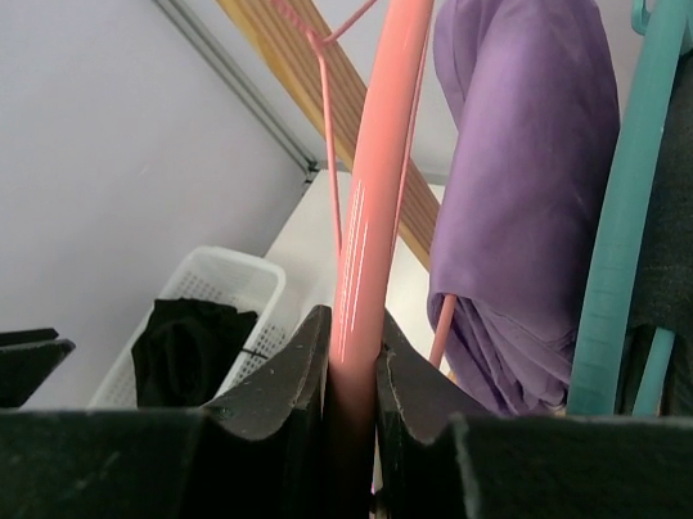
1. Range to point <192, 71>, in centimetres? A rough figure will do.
About 87 cm
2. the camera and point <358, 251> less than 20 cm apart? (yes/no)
Yes
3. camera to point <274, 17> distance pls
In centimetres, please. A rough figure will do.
About 29 cm
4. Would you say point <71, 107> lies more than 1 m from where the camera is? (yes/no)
No
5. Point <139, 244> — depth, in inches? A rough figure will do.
About 34 in
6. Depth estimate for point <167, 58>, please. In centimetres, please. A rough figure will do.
About 83 cm
